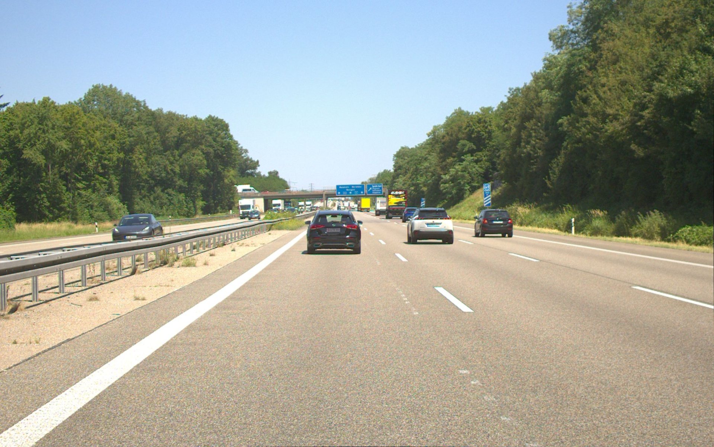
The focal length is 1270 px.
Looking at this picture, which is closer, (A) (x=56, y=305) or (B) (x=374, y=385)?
(B) (x=374, y=385)

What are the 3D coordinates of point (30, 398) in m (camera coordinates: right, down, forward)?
(-2.66, 1.46, 10.47)

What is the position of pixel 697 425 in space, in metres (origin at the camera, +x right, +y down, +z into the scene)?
(2.49, 1.49, 9.26)

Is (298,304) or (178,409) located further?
(298,304)

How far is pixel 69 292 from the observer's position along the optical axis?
2410 cm

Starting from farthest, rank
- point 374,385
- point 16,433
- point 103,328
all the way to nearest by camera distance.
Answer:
point 103,328 → point 374,385 → point 16,433

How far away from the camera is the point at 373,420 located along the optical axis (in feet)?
30.9

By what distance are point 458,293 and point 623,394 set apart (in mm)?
12796

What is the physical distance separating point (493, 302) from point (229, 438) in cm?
1336

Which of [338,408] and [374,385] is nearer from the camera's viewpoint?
[338,408]

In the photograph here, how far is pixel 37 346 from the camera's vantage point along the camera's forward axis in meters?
14.4

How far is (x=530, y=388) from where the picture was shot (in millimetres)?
11007

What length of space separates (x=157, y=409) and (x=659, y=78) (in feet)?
213

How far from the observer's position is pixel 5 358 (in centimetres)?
1329

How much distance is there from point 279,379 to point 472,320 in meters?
6.77

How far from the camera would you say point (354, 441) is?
28.0 feet

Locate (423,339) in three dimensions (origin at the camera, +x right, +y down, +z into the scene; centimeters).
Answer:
(82, 143, 1530)

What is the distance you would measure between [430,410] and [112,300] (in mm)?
12515

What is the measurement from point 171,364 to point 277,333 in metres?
3.38

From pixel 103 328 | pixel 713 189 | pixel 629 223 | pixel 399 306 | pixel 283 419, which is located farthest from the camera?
pixel 629 223

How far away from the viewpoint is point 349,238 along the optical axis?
3969cm

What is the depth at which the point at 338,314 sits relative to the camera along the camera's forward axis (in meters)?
19.0

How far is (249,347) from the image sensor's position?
14350 mm
